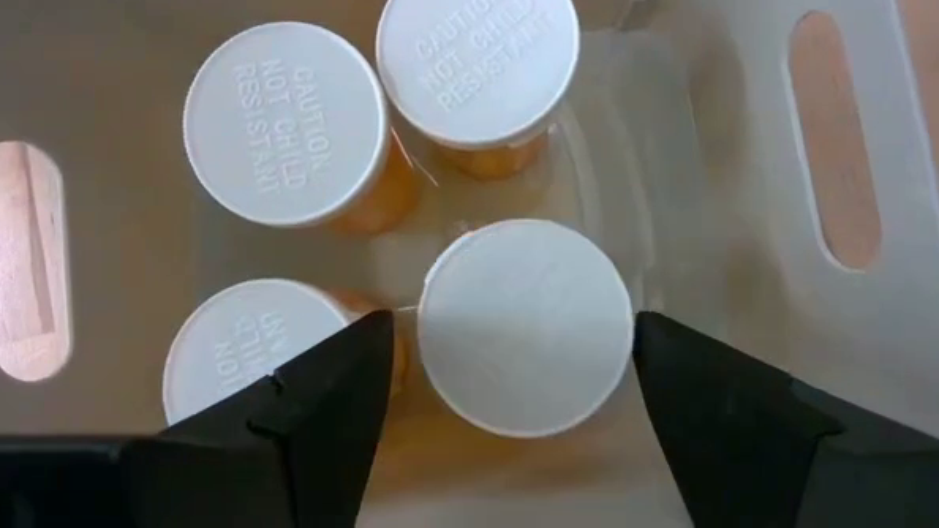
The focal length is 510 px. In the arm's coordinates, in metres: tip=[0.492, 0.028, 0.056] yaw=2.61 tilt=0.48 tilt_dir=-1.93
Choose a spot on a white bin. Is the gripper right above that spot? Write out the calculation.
White bin: pixel (683, 188)
Going straight down, the gripper lands at: (524, 336)
Error right in the image ≈ 0.053 m
Error up in the image ≈ 0.045 m
Image right, in the arm's axes = (cos(yaw), sin(yaw)) = (cos(2.61), sin(2.61)) = (-0.862, 0.507)
Image up, in the arm's axes = (-sin(yaw), cos(yaw)) = (-0.507, -0.862)
Move = error right · image right + error up · image up = 0.053 · (-0.862, 0.507) + 0.045 · (-0.507, -0.862) = (-0.069, -0.012) m
Target = tip + move = (0.492, 0.028) + (-0.069, -0.012) = (0.423, 0.016) m
Distance to move = √((-0.069)² + (-0.012)²) = 0.070 m
Lined up (within 0.02 m)? 0.070 ≥ 0.02, so no
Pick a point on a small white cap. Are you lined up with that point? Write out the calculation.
Small white cap: pixel (479, 24)
Going straight down, the gripper lands at: (524, 336)
Error right in the image ≈ -0.007 m
Error up in the image ≈ 0.064 m
Image right, in the arm's axes = (cos(yaw), sin(yaw)) = (cos(2.61), sin(2.61)) = (-0.862, 0.507)
Image up, in the arm's axes = (-sin(yaw), cos(yaw)) = (-0.507, -0.862)
Move = error right · image right + error up · image up = -0.007 · (-0.862, 0.507) + 0.064 · (-0.507, -0.862) = (-0.026, -0.059) m
Target = tip + move = (0.492, 0.028) + (-0.026, -0.059) = (0.466, -0.031) m
Distance to move = √((-0.026)² + (-0.059)²) = 0.064 m
Lined up (within 0.02 m)? 0.064 ≥ 0.02, so no
